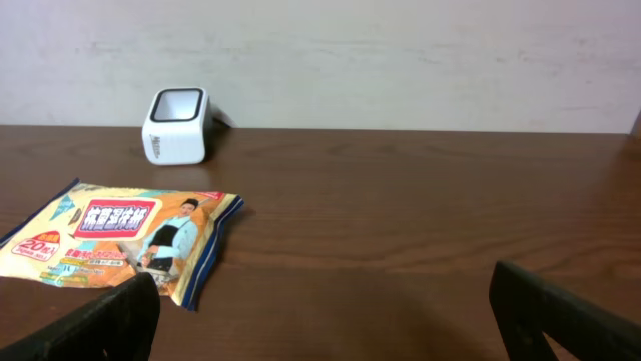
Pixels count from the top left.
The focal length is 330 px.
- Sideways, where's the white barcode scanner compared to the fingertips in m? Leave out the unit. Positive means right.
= -0.203
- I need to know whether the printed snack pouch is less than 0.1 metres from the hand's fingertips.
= no
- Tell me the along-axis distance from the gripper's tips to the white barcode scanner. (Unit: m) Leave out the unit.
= 0.385
